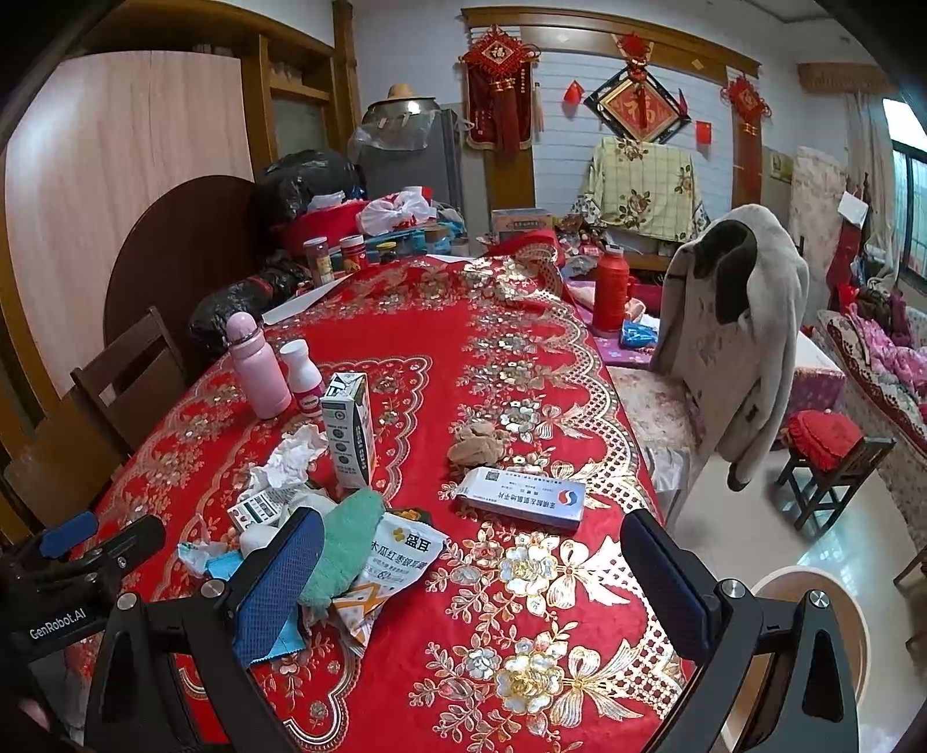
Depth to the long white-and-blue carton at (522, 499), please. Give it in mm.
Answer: Its depth is about 327 millimeters.
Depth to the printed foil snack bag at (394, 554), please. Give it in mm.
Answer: Its depth is about 290 millimeters.
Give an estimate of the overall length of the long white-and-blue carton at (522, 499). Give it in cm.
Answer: 12.5 centimeters end to end.
